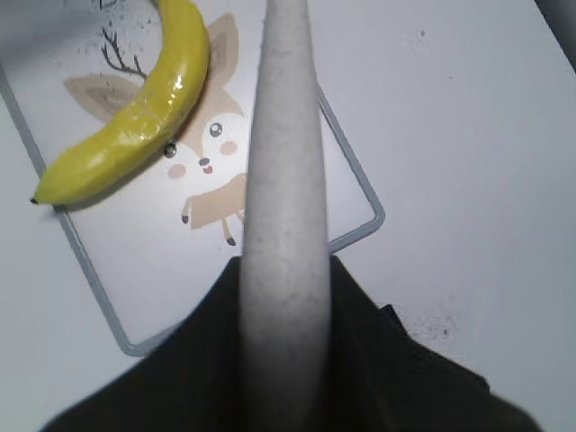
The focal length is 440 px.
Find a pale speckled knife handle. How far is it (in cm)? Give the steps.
Position in the image: (284, 279)
Opposite edges: (246, 216), (326, 216)
Apparent span = 326 - 246 = 80 px
Real span ~ 1.7 cm
Depth = focal length * real span / apparent span = 440 * 1.7 / 80 = 9.3 cm
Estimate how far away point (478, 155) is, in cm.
35.9
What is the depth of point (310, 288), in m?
0.09
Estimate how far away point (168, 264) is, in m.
0.33
